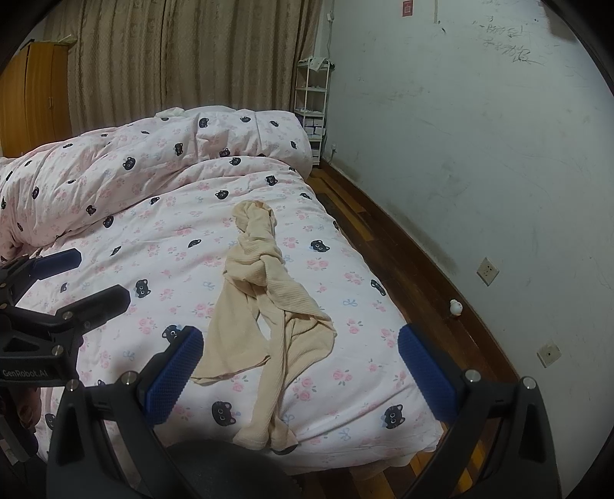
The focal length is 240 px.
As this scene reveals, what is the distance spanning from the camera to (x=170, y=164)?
48.0 centimetres

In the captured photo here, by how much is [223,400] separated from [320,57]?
84.63 inches

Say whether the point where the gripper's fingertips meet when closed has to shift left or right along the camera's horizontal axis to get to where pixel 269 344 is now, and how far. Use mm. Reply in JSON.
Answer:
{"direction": "left", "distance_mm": 37}

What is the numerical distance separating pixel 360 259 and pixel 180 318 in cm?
30.8

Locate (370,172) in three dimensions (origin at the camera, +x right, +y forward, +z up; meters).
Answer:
(0.460, 1.431, 0.561)

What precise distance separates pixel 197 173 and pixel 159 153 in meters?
0.12

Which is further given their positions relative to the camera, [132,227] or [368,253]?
[368,253]

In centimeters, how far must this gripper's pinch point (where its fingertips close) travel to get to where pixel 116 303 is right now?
11.6

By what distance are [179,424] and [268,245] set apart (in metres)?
0.27

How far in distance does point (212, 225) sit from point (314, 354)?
32.0cm

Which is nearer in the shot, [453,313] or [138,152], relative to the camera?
[138,152]

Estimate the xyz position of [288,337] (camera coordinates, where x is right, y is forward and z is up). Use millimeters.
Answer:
(-15, 267, -94)

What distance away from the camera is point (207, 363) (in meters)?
0.24

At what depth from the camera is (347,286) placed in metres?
0.34

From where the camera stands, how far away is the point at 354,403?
0.768 feet

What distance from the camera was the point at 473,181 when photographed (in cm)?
73.9

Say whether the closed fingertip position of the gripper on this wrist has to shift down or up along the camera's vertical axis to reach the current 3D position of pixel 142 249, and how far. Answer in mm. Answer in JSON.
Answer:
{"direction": "up", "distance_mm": 52}

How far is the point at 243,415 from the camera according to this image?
0.701ft

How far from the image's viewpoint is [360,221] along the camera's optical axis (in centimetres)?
147.7

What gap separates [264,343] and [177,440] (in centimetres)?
17.2

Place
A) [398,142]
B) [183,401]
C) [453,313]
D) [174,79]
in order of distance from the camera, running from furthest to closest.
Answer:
[174,79], [398,142], [453,313], [183,401]

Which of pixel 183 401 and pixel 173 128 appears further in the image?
pixel 173 128

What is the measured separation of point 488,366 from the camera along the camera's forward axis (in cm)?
70.5

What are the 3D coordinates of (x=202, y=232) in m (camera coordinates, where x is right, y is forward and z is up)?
(-0.192, 0.431, 0.048)

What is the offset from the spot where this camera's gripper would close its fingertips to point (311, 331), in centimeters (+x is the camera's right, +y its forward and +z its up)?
(1.2, 14.7, -5.3)

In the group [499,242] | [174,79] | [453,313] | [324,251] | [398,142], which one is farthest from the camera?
[174,79]

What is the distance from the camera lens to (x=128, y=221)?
438 millimetres
